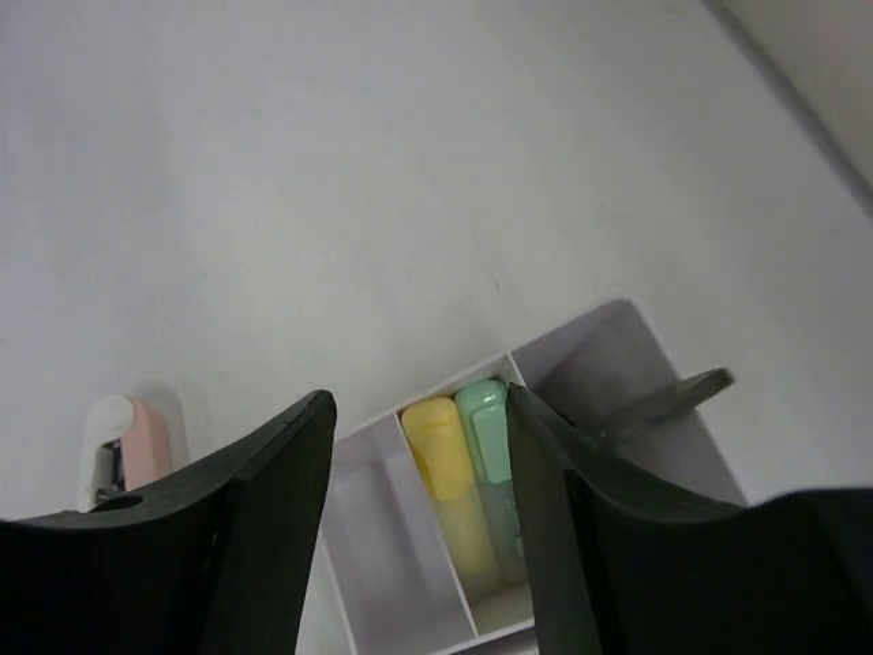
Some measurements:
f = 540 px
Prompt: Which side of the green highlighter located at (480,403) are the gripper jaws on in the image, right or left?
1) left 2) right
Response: 1

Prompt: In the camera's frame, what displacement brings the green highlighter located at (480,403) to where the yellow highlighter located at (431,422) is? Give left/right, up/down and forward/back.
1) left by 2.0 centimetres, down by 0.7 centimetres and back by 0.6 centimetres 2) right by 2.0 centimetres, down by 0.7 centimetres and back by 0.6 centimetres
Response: 1

